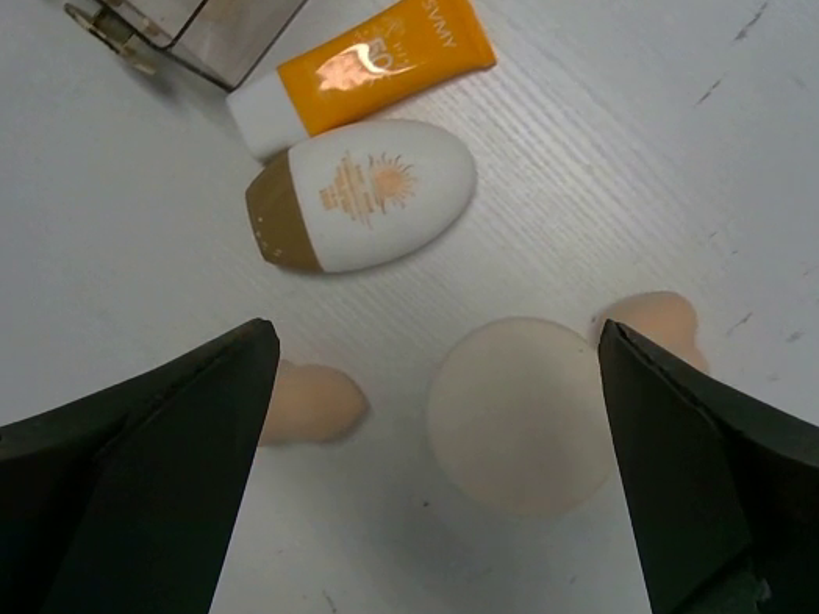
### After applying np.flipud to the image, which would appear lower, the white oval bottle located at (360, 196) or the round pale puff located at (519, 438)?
The white oval bottle.

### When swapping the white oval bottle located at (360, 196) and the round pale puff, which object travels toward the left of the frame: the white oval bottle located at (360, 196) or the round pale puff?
The round pale puff.

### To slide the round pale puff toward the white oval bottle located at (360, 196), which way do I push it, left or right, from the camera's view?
Left.

